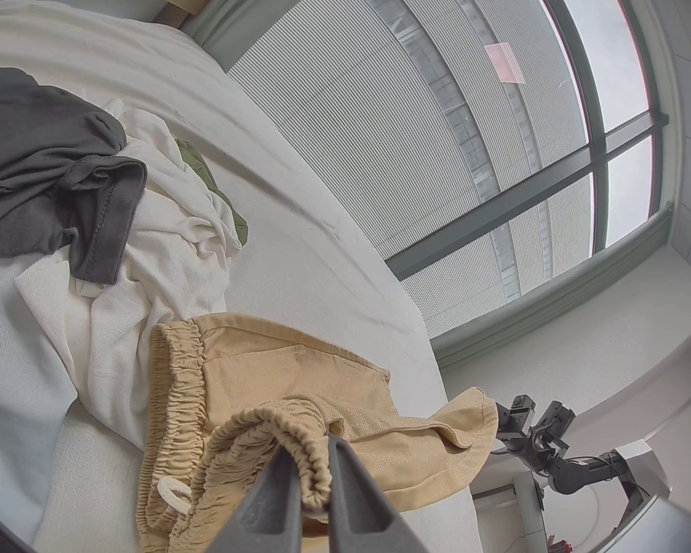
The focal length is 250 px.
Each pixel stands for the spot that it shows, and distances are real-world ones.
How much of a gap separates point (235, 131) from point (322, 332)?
468 mm

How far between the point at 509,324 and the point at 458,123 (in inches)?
55.51

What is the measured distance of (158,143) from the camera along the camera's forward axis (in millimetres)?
203

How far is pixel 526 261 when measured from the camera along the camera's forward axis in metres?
1.628

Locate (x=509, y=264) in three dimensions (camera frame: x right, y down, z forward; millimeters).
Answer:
(1172, -112, 1633)

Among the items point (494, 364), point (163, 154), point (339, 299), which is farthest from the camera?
point (494, 364)

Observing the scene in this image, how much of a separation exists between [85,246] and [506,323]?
2.117 metres

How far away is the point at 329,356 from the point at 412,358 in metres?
0.566

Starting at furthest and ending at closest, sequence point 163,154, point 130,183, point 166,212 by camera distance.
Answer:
point 163,154
point 166,212
point 130,183

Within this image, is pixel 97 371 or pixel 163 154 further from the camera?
pixel 163 154

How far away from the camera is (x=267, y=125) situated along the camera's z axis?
0.769 metres

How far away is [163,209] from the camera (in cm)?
14.9

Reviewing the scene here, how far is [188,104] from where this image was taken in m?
0.358

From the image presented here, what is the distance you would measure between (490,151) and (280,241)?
131.1cm

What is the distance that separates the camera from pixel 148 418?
0.352 ft

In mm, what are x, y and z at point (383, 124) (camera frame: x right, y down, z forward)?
(187, -694, 1062)

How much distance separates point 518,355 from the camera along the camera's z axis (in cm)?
175.5

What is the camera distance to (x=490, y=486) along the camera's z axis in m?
1.623

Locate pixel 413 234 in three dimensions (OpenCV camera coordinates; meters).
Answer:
(0.402, -0.247, 1.455)

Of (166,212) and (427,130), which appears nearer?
(166,212)

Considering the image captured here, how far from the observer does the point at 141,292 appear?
0.392 ft

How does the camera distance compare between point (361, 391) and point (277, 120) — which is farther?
point (277, 120)

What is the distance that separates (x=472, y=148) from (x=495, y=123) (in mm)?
180
